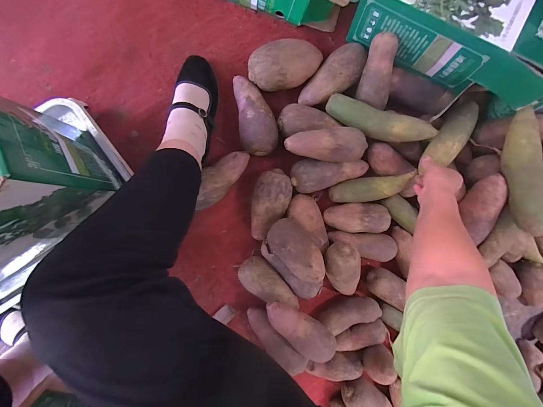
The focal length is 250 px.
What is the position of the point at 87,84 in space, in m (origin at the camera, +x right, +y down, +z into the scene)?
(-0.391, -0.254, 0.523)

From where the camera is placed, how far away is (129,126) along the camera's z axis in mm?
549

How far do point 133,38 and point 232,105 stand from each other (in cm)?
24.5

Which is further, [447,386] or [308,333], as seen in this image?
[308,333]

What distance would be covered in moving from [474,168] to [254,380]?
597mm

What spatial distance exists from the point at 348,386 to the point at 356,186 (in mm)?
493

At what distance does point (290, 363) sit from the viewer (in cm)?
55.3

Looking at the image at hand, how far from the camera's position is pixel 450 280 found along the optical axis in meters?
0.276

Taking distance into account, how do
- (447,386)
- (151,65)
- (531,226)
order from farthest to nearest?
(151,65) → (531,226) → (447,386)

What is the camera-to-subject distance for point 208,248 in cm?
57.9

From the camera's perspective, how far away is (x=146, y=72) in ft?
1.785

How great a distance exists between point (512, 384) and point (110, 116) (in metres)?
0.711

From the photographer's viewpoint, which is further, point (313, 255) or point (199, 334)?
point (313, 255)

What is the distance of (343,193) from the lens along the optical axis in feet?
1.915

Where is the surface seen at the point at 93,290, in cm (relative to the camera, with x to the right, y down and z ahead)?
(-16.5, 8.1, 23.0)

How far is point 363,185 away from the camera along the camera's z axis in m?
0.579

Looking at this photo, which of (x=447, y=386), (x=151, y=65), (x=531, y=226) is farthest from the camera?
(x=151, y=65)

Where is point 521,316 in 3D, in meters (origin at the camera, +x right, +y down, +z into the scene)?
(0.720, 0.324, 0.719)

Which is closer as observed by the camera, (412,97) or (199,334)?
(199,334)

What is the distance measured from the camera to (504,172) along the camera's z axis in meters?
0.498

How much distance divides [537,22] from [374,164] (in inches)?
13.55

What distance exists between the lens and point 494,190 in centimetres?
48.4

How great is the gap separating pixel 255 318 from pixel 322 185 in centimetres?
34.8
